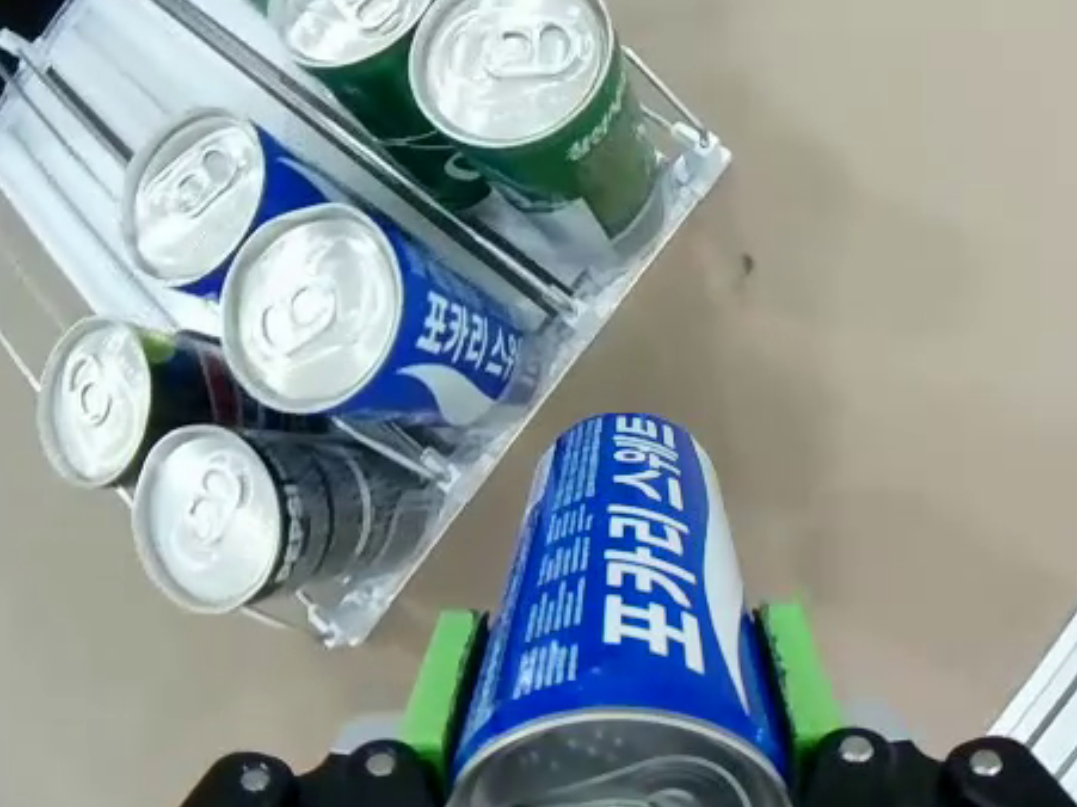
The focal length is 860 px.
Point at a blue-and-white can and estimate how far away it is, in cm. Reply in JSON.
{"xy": [624, 750], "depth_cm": 10.3}
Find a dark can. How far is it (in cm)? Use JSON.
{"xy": [120, 385], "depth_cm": 23.0}
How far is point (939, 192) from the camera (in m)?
0.322
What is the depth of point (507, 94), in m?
0.202
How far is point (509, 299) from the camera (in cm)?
33.6
